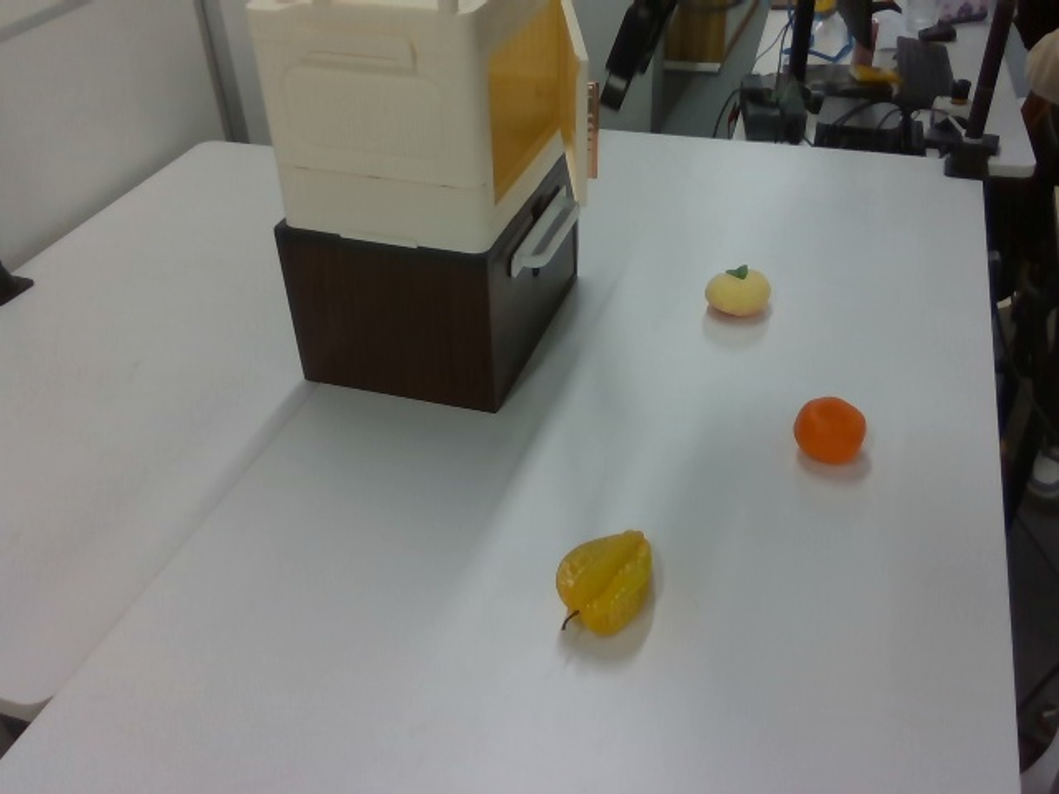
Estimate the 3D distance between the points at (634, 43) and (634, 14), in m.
0.025
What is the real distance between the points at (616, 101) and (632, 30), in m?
0.078
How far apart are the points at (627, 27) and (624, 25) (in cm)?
0.3
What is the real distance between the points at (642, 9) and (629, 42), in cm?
3.2
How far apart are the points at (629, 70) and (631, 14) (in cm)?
4.9
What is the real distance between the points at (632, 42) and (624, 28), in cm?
1.4
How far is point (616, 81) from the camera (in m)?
0.954
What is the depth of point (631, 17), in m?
0.895
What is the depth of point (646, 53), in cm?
93.8
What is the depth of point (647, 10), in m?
0.909
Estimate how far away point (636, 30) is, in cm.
90.0
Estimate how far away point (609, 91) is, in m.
0.960
